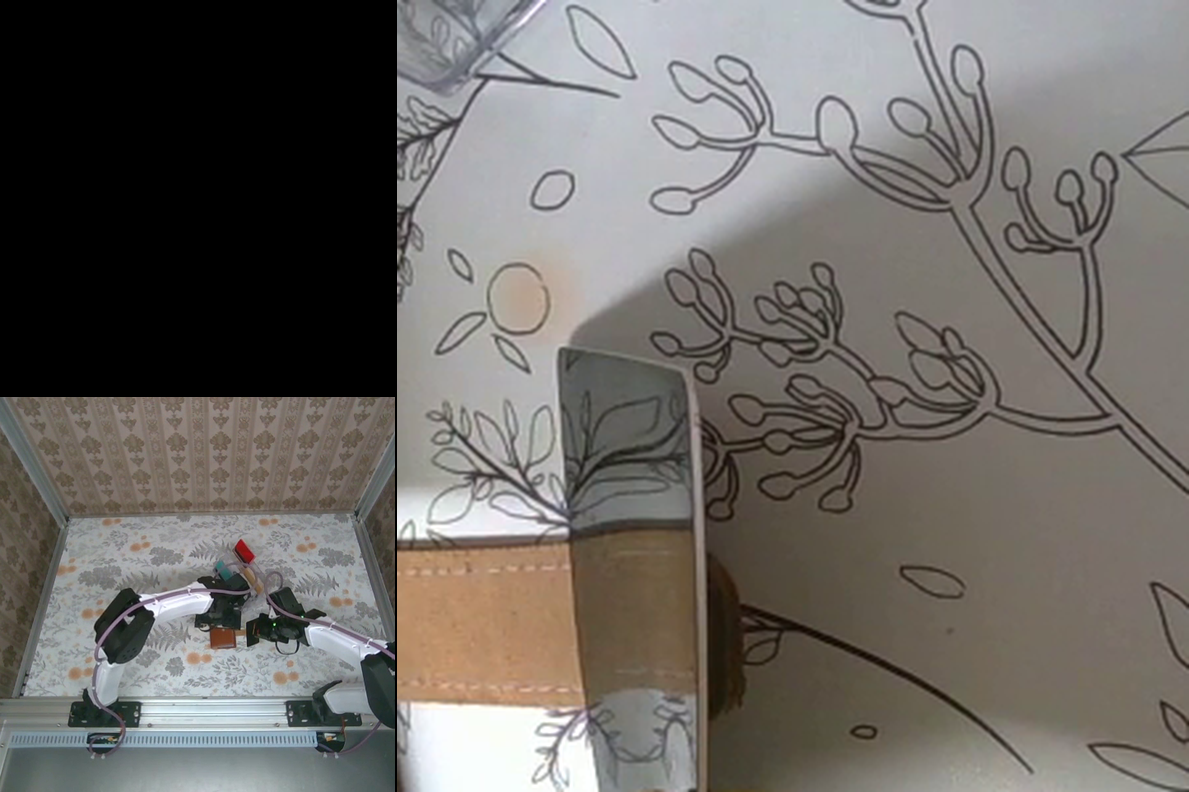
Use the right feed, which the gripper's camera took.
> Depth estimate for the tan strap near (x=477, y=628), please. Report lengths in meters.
0.131m.
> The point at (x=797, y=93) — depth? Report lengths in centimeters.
10.9cm.
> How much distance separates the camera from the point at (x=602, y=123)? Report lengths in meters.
0.117m.
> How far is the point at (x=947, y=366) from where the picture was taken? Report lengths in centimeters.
10.7cm.
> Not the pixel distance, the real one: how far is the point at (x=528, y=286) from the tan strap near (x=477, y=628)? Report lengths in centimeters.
4.5cm.
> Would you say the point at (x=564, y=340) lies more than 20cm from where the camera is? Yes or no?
No.
